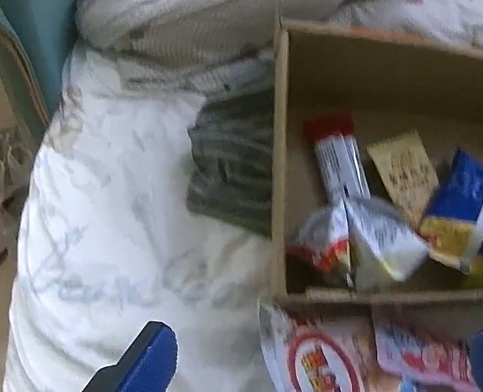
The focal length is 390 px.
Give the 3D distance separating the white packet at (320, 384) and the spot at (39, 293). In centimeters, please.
25.2
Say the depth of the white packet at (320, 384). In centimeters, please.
21.0
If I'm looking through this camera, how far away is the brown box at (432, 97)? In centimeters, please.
30.5
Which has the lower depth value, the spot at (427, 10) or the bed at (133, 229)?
bed at (133, 229)
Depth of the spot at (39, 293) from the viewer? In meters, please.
0.307
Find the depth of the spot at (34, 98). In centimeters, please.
46.6
